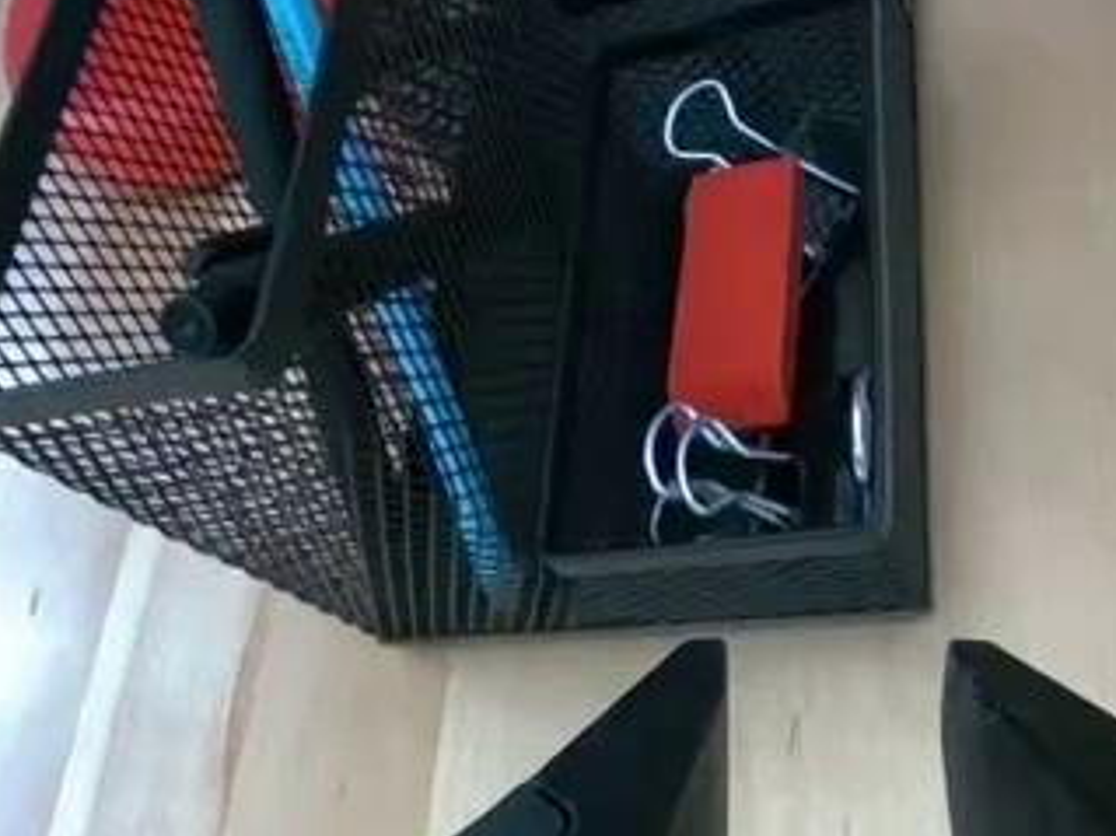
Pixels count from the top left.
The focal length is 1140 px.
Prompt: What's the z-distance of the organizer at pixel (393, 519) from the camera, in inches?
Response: 6.9 inches

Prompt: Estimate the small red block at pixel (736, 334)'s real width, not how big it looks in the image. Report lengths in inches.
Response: 0.8 inches

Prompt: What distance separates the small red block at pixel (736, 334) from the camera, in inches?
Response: 7.1 inches

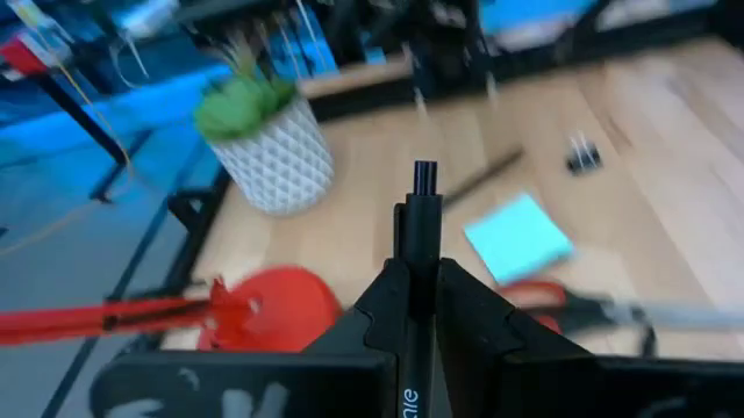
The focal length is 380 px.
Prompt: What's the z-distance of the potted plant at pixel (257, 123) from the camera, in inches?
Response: 16.5 inches

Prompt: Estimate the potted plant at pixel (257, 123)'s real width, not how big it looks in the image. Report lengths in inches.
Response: 4.9 inches

